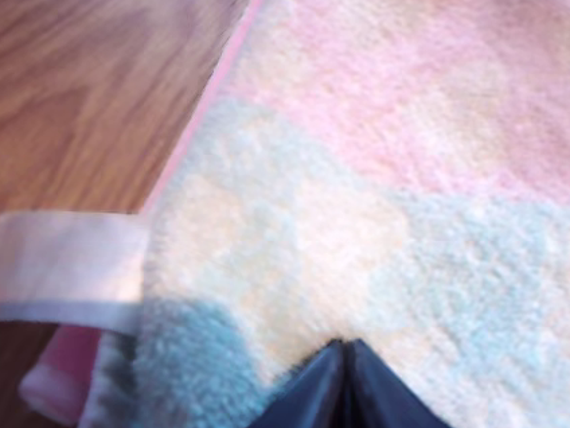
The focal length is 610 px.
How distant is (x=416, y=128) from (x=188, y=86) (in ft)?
0.220

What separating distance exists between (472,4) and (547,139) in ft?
0.173

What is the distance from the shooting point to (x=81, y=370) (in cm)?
12.9

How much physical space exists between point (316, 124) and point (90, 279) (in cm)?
7.0

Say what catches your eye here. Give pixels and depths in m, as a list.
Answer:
- tea towel (451,166): 0.161 m

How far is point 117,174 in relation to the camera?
0.163 metres

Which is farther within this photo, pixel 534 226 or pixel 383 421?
pixel 534 226

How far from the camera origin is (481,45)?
0.183 meters

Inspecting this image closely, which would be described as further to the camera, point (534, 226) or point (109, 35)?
point (109, 35)

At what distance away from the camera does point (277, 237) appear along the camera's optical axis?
0.479ft

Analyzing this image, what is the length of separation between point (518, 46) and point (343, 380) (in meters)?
0.124

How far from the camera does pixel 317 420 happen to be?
9.4 cm

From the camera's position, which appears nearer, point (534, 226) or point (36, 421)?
point (36, 421)

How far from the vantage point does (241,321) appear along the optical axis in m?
0.133

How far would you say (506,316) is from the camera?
0.139 meters

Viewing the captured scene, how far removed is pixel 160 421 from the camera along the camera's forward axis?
0.397ft

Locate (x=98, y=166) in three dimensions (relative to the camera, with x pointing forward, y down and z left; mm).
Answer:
(164, -12, 49)

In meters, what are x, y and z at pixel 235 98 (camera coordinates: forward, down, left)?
(0.166, -0.031, 0.013)
